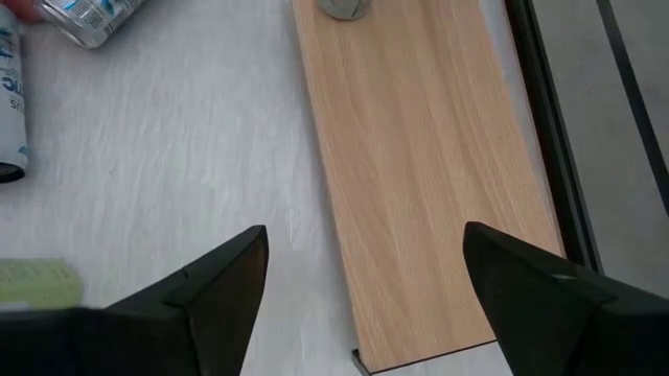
Q: For a grab at the centre of this view, which way should the robot correct to get the can at x=87, y=19, left or right?
[a] right
[b] left
A: [b] left
Q: On which side should I place a label so it stays clear of the can at x=87, y=19, right or left?
[a] right
[b] left
A: [a] right
